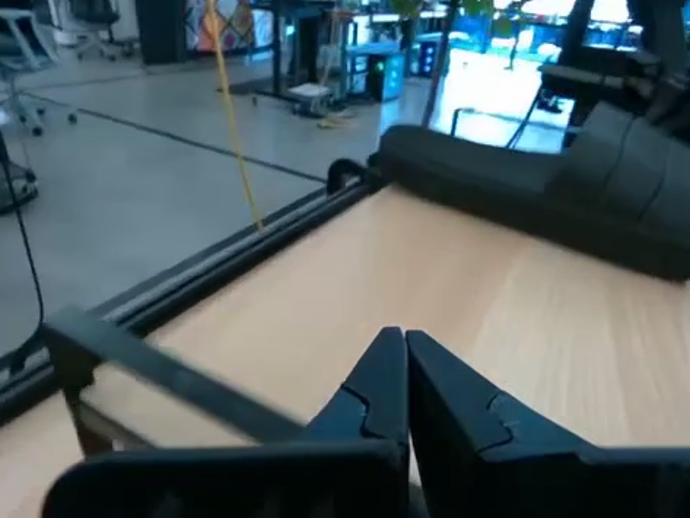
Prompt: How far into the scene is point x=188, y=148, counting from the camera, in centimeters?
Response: Point x=188, y=148 is at a depth of 351.5cm.

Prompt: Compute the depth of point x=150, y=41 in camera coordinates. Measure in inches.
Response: Along the camera's viewing axis, point x=150, y=41 is 203.9in out.

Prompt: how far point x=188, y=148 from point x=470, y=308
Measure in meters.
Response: The direct distance between point x=188, y=148 and point x=470, y=308 works out to 3.407m.

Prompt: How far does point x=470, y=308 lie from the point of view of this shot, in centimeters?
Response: The distance between the lens and point x=470, y=308 is 47.5cm.

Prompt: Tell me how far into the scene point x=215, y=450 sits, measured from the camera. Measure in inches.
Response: The distance between the lens and point x=215, y=450 is 1.4in.

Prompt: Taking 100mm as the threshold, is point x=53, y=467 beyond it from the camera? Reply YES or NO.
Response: YES.

